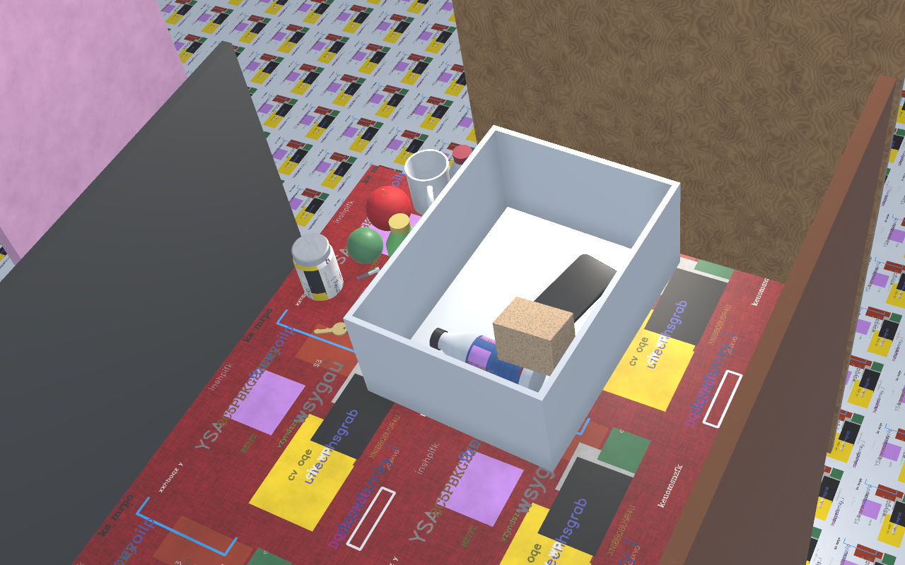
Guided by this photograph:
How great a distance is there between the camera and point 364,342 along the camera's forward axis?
159.7cm

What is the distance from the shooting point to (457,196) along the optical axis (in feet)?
5.680

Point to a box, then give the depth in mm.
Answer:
(533, 335), 1568 mm

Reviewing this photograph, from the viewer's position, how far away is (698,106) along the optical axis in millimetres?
2016

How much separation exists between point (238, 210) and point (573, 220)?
2.081ft

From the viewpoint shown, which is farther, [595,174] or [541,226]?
[541,226]

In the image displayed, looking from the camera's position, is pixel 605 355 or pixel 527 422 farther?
pixel 605 355

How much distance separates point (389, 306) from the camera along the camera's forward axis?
1.663 meters

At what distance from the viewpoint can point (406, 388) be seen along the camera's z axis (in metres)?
1.633

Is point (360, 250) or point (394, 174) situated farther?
point (394, 174)

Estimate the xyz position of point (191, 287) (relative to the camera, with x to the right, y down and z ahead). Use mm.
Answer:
(-449, 9, 2058)

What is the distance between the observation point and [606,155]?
222.0 cm

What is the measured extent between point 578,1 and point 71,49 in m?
1.585

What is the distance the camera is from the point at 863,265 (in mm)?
2107

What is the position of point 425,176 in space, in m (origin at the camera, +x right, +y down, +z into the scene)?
(-0.044, -0.172, 1.927)

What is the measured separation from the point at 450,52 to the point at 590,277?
6.565 ft

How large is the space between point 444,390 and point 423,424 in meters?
0.103

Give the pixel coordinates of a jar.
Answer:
(317, 267)

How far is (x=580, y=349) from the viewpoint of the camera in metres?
1.512
